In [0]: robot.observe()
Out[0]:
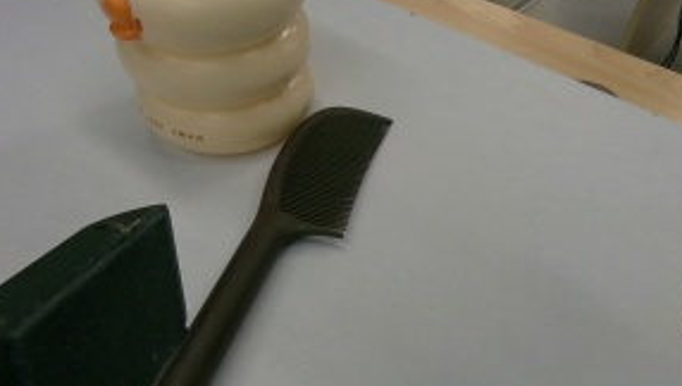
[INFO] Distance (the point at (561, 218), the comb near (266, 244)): 163mm.
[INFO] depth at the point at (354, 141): 324mm.
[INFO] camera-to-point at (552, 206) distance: 287mm.
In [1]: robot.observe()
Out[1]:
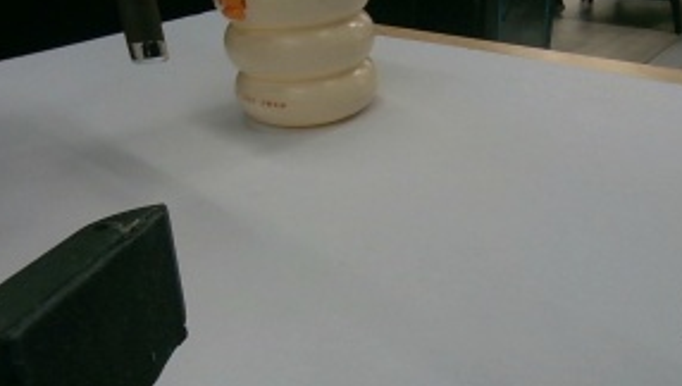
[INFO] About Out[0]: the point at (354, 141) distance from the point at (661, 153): 199mm.
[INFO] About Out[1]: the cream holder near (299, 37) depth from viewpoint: 337mm.
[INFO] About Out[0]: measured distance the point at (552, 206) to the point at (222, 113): 193mm.
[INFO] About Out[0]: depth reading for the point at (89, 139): 333mm.
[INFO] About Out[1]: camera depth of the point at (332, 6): 332mm.
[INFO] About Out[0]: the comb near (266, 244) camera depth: 259mm.
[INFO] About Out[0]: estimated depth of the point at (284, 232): 267mm.
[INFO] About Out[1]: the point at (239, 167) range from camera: 329mm.
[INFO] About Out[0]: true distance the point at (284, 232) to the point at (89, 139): 149mm.
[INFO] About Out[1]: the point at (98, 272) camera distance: 71mm.
